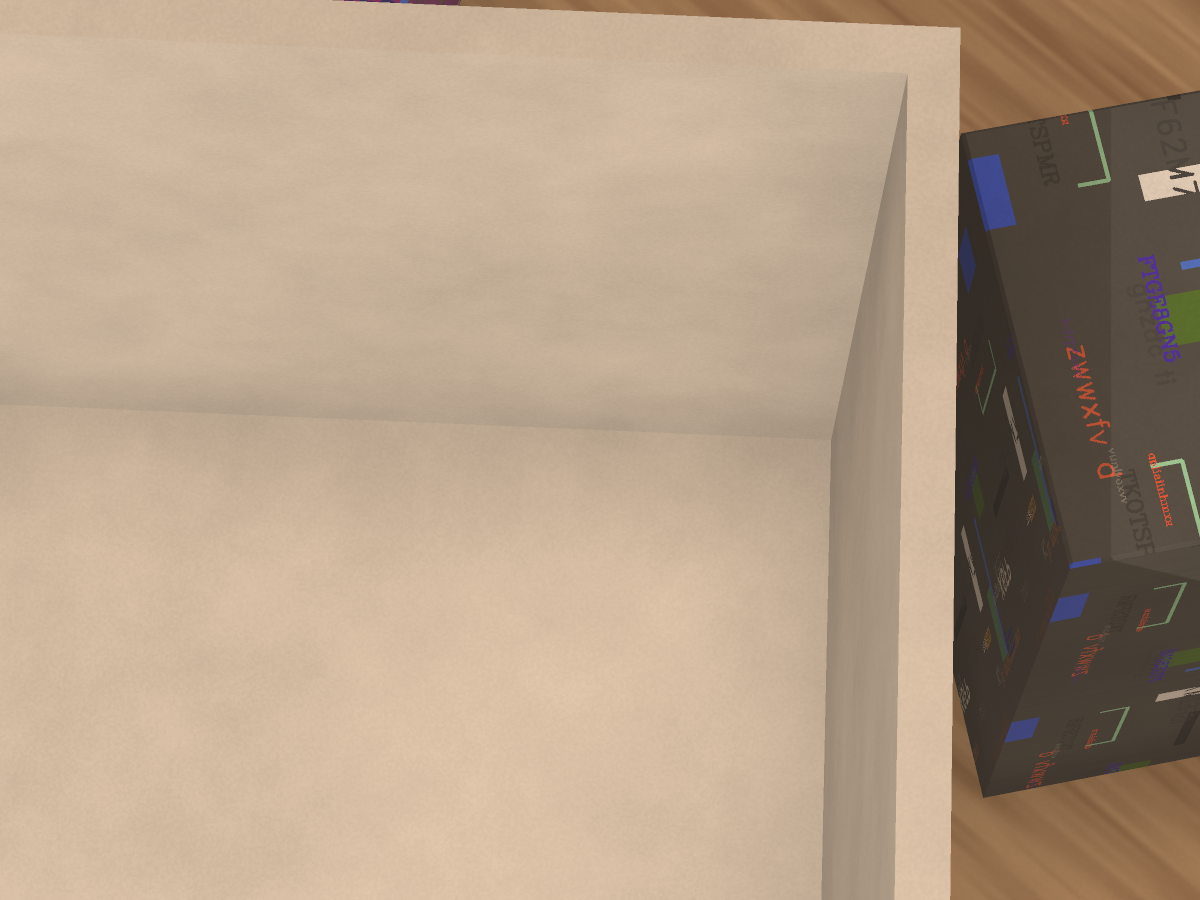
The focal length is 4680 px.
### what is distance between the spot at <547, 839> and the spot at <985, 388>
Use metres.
0.172 m

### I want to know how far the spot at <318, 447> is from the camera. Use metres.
1.141 m

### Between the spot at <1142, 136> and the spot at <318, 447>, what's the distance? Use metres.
0.249 m

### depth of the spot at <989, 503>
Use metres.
1.033 m

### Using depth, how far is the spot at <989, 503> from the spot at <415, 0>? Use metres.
0.192 m

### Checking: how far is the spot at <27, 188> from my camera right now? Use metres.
1.014 m

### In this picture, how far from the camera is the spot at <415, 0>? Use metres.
1.112 m

